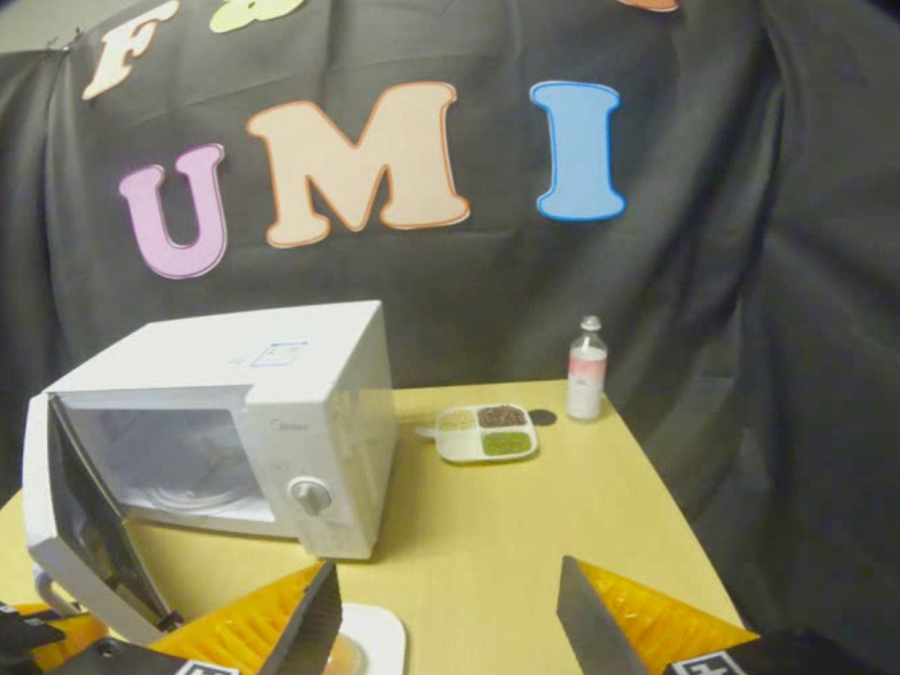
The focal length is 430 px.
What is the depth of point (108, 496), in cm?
47.5
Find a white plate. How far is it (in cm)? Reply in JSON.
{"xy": [373, 627], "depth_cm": 36.2}
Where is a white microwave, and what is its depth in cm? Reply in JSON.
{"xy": [217, 428], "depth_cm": 64.7}
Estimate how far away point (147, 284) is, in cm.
71.9
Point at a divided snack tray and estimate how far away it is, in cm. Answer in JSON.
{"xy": [487, 431], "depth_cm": 66.4}
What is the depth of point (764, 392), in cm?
65.3
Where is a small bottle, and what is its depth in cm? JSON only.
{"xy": [588, 354], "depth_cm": 61.4}
